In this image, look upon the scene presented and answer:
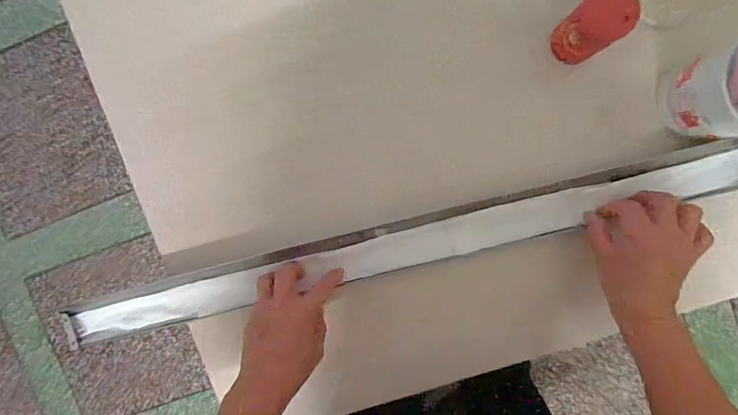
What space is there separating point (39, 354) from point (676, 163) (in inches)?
63.38

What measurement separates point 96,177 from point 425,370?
1253 mm

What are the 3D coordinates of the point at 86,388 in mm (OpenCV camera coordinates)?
(-859, 552, 1312)

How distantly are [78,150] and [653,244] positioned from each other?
4.648 feet

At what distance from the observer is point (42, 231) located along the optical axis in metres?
1.278

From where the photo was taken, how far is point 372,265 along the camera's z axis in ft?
1.626

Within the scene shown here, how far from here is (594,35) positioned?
396 millimetres

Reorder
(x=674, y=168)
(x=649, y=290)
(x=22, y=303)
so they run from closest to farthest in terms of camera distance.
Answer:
(x=649, y=290), (x=674, y=168), (x=22, y=303)

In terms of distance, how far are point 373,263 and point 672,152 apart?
34.1 cm

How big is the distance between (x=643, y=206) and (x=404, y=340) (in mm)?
283

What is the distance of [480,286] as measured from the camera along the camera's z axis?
0.498 m

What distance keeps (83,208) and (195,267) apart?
0.990 metres

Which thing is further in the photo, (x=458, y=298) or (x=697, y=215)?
(x=458, y=298)

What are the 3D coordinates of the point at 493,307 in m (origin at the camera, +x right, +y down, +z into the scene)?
(0.144, 0.115, 0.493)

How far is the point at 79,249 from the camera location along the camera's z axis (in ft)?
4.258

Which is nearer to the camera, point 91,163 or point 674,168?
point 674,168

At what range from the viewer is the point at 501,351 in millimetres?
484

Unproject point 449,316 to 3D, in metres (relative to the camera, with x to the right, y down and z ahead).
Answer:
(0.095, 0.126, 0.497)

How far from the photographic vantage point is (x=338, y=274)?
1.606 feet

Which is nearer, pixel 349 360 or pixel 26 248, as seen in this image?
pixel 349 360

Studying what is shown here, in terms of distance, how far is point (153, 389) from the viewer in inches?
51.21

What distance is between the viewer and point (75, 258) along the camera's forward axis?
4.259ft

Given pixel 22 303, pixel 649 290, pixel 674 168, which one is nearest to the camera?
pixel 649 290
